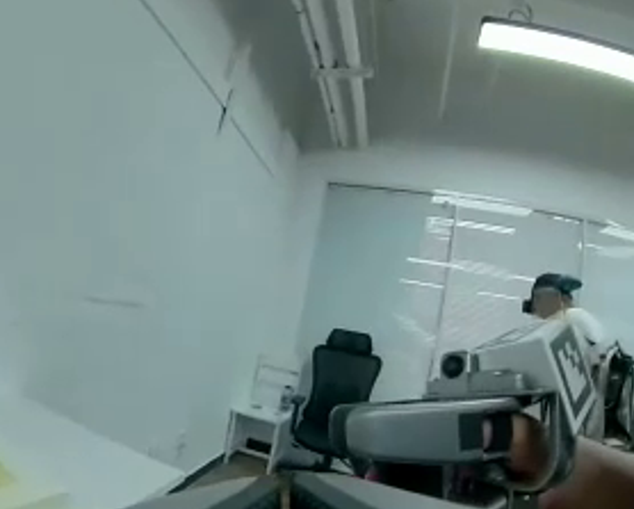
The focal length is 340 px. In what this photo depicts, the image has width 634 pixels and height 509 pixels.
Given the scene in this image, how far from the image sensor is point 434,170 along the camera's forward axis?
3020 millimetres

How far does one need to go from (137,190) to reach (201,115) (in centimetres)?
60.0

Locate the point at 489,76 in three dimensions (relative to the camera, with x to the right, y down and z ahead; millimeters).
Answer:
(1606, -1683, 2989)

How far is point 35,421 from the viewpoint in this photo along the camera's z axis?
0.624m

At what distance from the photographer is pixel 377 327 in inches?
110.24

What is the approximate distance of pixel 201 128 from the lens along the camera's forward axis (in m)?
1.658

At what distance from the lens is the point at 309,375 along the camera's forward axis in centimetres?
273.0

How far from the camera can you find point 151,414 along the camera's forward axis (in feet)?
4.634

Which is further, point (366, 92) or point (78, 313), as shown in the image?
point (366, 92)

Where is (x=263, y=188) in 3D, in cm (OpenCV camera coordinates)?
(-38.4, -48.7, 249.9)

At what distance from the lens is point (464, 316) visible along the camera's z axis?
271.5 cm

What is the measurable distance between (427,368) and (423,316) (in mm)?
431

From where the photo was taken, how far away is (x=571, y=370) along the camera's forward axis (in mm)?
186

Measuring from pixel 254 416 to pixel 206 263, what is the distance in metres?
1.263

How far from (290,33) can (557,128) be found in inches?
99.66

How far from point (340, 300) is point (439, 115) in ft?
6.104

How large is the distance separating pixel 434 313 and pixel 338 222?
1.122 metres

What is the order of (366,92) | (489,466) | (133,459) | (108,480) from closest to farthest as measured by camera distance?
(489,466) → (108,480) → (133,459) → (366,92)

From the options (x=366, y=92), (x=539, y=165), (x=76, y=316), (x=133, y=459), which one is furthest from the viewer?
(x=366, y=92)

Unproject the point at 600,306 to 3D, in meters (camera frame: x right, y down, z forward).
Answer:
(2.428, 0.365, 2.520)

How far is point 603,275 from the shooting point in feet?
8.440

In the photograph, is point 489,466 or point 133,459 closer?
point 489,466

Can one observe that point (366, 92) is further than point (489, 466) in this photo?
Yes
